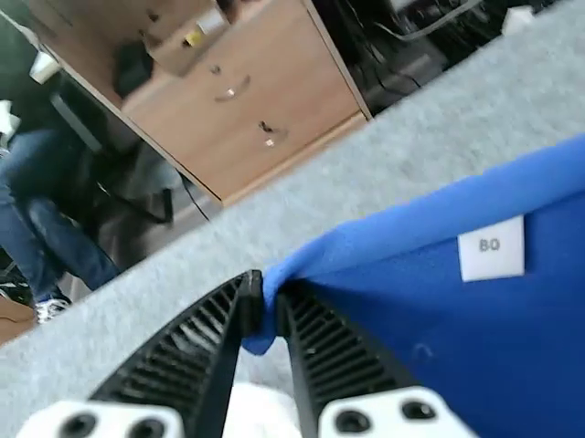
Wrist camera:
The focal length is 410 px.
The camera is separated from point column 324, row 164 by 0.389 meters.
The distance of point column 136, row 75 from point column 377, row 140 is about 0.984 meters.
The estimated depth of point column 92, row 85 from the camera is 1.135 meters.
The distance of point column 92, row 85 from point column 324, row 164 is about 0.977 meters.
The estimated depth of point column 56, row 254 from the camera is 1.474 meters.
From the viewpoint of this photo, point column 377, row 140 is 0.366 meters away.
